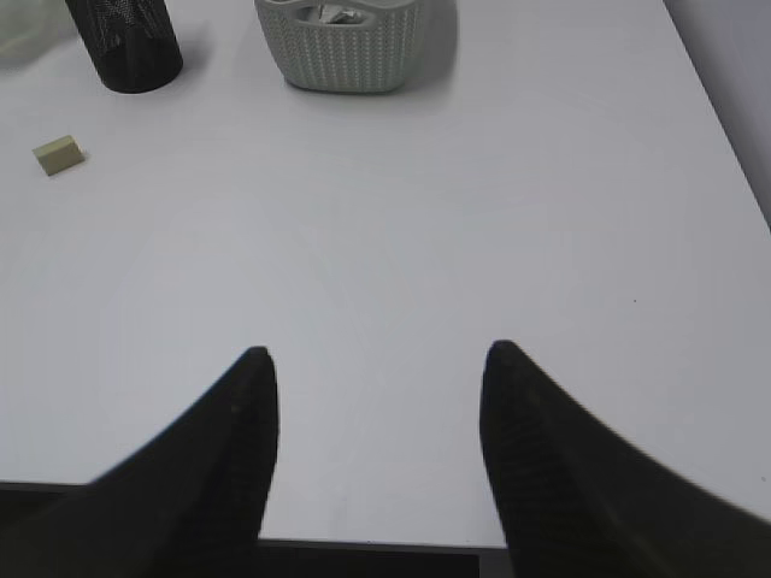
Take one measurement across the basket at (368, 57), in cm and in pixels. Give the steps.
Physical span ≈ 12.9 cm
Edges: (269, 46), (421, 46)
Apparent span = 421 − 269 = 152 px
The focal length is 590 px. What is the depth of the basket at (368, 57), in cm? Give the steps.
Depth = focal length × physical span ÷ apparent span = 590 × 12.9 ÷ 152 = 50.1 cm
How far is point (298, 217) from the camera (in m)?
0.439
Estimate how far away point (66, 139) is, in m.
0.471
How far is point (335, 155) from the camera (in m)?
0.482
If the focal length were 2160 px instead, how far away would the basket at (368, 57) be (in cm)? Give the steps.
Depth = focal length × physical span ÷ apparent span = 2160 × 12.9 ÷ 152 = 183.3 cm
